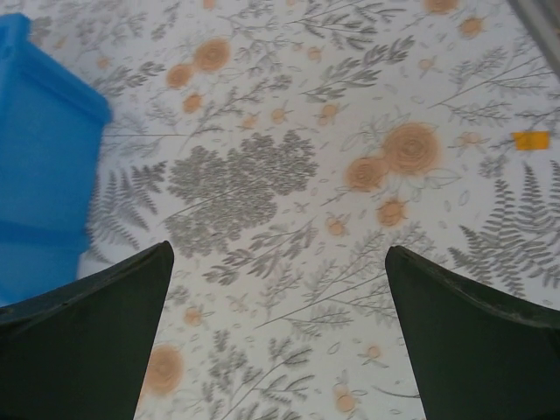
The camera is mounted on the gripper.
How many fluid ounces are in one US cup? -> 8 fluid ounces
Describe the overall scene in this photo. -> The view looks down on a pale surface covered with a pattern of grey leaves and soft orange-brown flowers. A blue, box-like object stands at the left edge, and a small orange-yellow piece lies near the right edge. Two dark gripper fingers reach in from the bottom corners.
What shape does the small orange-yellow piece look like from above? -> It looks roughly rectangular.
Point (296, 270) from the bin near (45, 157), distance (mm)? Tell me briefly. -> Approximately 238 mm.
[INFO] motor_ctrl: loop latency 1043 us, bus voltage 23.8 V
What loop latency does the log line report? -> 1043 us
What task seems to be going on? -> Possibly picking up a small object; it's not certain
